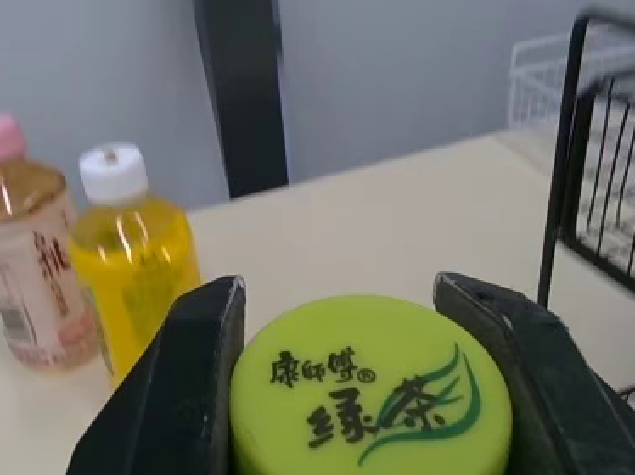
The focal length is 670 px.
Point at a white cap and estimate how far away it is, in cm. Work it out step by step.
Location: (114, 175)
Opposite edges: (80, 177), (144, 171)
Apparent size = sqrt((144 - 80)**2 + (177 - 171)**2) = 64 px
Actual size ~ 2.9 cm
Depth = focal length * actual size / apparent size = 670 * 2.9 / 64 = 30.4 cm
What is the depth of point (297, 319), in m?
0.08
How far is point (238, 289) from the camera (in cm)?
9.0
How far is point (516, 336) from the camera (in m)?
0.07
